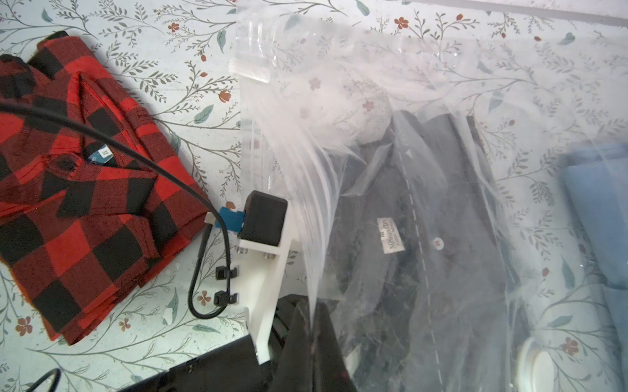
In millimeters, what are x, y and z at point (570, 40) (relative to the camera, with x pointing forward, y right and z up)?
(293, 348, 191)

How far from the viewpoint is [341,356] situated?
0.219 feet

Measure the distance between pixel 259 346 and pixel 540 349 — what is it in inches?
11.03

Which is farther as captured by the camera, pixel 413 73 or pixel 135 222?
pixel 413 73

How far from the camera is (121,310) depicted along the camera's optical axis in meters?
0.240

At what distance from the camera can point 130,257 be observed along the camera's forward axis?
22.2cm

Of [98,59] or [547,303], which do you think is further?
[98,59]

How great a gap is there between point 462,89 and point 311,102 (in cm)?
19.6

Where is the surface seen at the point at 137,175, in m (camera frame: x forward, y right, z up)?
(0.238, -0.188, 0.017)

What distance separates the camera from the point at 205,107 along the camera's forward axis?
283 mm

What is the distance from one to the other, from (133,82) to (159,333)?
0.960ft

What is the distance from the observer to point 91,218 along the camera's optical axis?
23.1cm

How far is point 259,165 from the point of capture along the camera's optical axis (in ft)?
0.855

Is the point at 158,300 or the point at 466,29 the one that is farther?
the point at 466,29

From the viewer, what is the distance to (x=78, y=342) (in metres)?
0.235

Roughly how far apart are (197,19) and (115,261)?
0.308 m

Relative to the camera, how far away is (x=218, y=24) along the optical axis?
30.7 cm

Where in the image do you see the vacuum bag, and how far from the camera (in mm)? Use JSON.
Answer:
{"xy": [339, 85], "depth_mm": 277}
